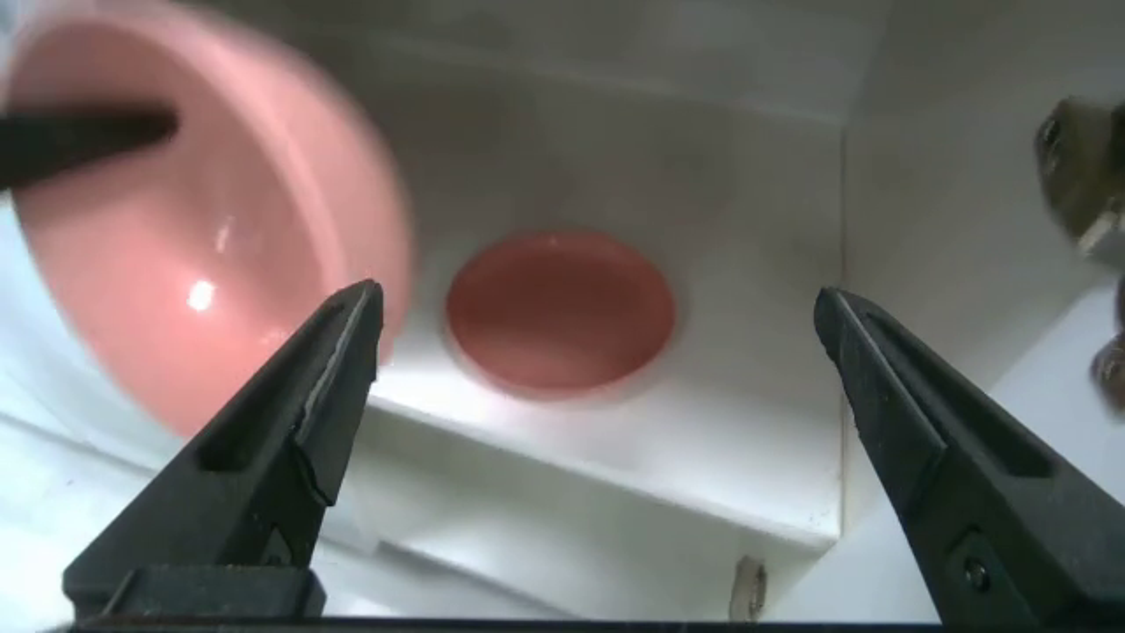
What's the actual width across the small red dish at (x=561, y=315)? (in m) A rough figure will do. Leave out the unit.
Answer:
0.18
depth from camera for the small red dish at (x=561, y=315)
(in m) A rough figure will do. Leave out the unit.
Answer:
0.47
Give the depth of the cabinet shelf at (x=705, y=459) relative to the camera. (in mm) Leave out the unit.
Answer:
388
